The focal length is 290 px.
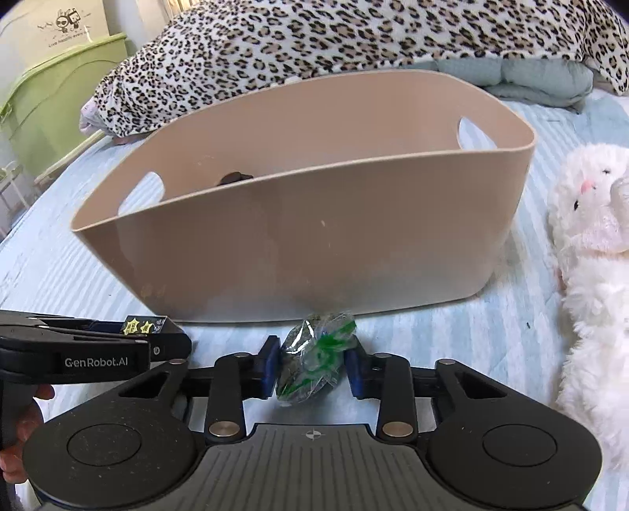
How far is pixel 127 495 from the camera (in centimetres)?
3.2

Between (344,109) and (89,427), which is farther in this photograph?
(344,109)

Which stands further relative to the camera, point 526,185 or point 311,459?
point 526,185

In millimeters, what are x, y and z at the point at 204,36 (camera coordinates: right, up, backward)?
(-248, 542, -465)

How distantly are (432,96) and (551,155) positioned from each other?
0.683 feet

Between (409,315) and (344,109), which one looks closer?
(409,315)

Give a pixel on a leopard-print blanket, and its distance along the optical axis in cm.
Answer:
(314, 35), 40.9 cm

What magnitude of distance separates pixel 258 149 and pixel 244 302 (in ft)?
0.629

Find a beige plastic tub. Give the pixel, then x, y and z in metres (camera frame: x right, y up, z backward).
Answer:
(314, 244), at (0.000, 0.014, -0.132)

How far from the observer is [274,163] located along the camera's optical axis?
0.301 metres

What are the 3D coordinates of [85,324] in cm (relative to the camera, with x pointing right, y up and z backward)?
(-17.0, -3.7, -16.9)

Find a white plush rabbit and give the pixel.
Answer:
(590,256)

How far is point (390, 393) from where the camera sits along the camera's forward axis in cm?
7.2

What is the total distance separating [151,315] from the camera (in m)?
0.225

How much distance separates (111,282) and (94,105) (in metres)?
0.800

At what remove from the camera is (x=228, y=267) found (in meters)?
0.147

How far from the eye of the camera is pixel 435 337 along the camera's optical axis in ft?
0.541

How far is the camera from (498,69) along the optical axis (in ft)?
1.266

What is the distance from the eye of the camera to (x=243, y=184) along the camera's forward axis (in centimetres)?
10.6

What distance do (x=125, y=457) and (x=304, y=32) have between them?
2.007 ft
